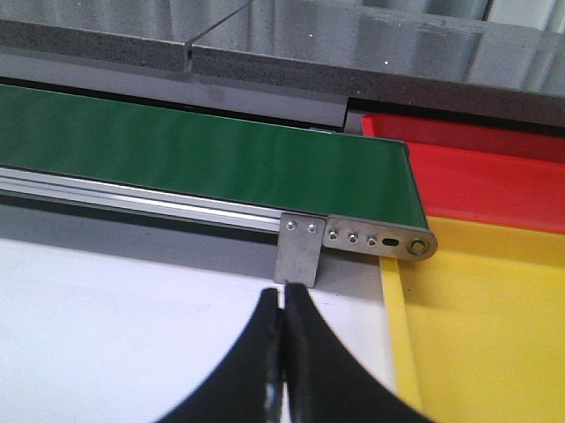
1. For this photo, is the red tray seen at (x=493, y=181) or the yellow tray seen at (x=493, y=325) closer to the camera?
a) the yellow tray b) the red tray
a
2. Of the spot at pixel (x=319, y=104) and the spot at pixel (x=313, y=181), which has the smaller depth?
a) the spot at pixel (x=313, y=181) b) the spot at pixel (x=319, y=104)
a
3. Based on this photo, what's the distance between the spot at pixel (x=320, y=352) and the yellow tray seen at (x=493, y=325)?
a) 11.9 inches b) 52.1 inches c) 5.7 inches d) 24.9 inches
a
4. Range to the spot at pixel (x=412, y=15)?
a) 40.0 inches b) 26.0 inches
a
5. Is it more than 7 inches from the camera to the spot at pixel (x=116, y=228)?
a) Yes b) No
a
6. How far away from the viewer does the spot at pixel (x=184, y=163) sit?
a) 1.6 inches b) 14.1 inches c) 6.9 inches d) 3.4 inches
b
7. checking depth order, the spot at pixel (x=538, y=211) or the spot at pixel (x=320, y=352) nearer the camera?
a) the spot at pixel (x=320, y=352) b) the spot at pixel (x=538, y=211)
a
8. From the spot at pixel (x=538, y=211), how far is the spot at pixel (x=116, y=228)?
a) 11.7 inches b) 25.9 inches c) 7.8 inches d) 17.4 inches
d
